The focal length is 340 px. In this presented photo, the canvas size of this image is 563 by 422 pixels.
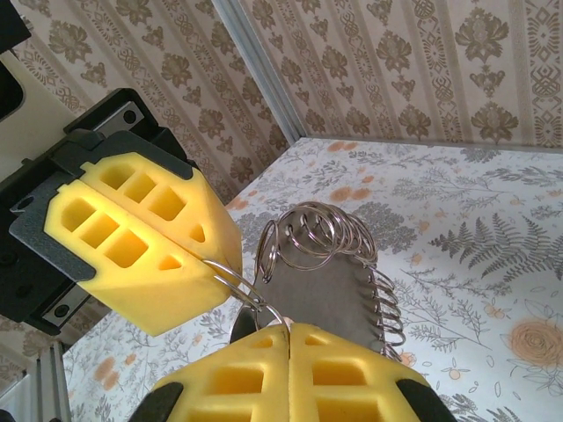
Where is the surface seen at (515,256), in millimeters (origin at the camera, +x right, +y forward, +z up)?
(256, 376, -50)

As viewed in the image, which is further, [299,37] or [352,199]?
[299,37]

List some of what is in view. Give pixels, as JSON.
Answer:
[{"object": "grey flat card", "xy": [321, 286]}, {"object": "keyring", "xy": [253, 293]}]

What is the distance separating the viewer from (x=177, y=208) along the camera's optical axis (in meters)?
0.116

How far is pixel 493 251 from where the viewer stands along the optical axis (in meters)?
0.392

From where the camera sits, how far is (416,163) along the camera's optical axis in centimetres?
58.1

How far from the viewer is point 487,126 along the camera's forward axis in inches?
21.38

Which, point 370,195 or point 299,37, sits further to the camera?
point 299,37

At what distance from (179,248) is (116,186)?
4.0 cm

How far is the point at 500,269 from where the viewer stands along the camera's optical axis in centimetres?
37.3

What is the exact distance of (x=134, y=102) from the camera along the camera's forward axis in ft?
0.518

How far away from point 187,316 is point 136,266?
0.024 meters

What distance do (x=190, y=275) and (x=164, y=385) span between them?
37 millimetres

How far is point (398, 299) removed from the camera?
0.406 metres

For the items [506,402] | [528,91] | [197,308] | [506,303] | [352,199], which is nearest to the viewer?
[197,308]

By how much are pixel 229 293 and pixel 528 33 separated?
0.512 metres

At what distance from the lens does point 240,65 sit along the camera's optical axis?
32.20 inches

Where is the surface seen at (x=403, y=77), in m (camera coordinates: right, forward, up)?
(0.208, 0.595, 0.232)
